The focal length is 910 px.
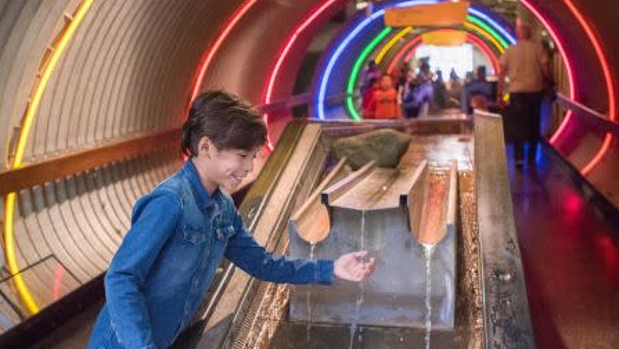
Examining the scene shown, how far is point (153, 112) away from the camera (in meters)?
11.0

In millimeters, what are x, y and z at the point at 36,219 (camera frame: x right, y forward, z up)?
(-2447, 8082, -404)

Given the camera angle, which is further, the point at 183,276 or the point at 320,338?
the point at 320,338

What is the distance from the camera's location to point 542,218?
10934 millimetres

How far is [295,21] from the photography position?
17702 mm

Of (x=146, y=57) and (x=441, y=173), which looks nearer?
(x=441, y=173)

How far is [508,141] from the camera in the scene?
1639cm

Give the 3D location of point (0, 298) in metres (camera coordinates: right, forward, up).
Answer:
(-2.35, 6.85, -0.94)

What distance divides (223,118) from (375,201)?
2.20 meters

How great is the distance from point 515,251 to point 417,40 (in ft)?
113

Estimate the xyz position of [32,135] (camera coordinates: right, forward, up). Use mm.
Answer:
(-2455, 7991, 350)

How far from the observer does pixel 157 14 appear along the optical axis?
32.4 ft

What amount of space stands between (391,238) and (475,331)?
0.66 m

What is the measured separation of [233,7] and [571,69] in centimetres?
701

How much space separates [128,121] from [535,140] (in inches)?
276

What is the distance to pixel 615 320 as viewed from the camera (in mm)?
7250

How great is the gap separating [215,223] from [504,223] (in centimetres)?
201

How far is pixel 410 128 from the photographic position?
301 inches

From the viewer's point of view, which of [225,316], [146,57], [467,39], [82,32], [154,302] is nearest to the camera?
[154,302]

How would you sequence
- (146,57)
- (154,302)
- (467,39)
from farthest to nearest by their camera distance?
(467,39), (146,57), (154,302)

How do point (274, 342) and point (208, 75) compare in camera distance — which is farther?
point (208, 75)

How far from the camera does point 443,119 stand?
25.1 feet

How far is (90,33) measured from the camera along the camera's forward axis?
8.53 metres
